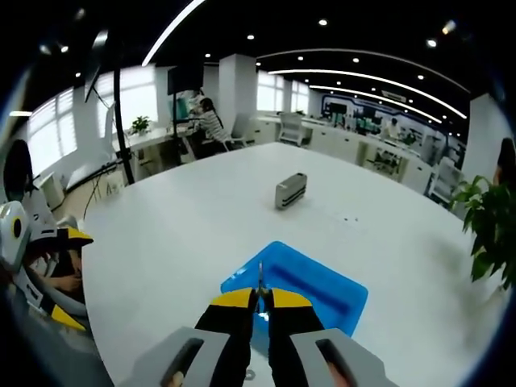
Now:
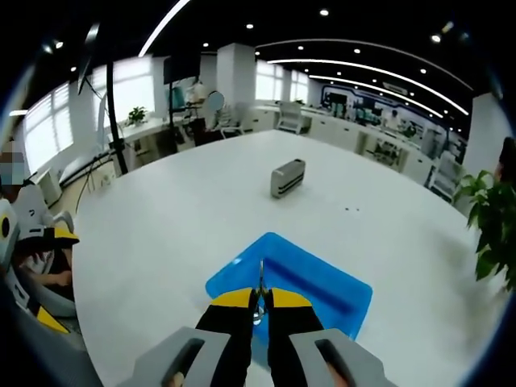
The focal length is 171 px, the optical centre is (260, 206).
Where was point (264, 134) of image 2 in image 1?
[267, 146]
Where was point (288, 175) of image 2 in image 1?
[291, 188]
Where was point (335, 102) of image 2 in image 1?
[335, 112]
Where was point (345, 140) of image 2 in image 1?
[345, 151]
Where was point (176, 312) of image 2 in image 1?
[189, 315]
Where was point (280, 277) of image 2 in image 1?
[285, 282]
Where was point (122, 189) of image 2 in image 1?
[131, 198]
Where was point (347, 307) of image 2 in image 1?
[346, 307]
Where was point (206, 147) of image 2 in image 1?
[211, 159]
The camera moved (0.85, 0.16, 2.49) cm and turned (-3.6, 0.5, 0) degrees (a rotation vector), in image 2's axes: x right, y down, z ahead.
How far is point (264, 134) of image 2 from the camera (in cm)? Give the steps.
In image 1: (267, 146)
Lens distortion: small
Without the rotation = (267, 146) rotated by (3.6, -0.5, 0) degrees = (266, 134)
Disparity in x = 266 - 264 = 2 px, too small to triangulate
Estimated depth ≈ 93.3 cm
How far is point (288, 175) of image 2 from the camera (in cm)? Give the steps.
In image 1: (291, 188)
Lens distortion: small
Without the rotation = (291, 188) rotated by (3.6, -0.5, 0) degrees = (290, 177)
Disparity in x = 290 - 288 = 2 px, too small to triangulate
Estimated depth ≈ 37.9 cm
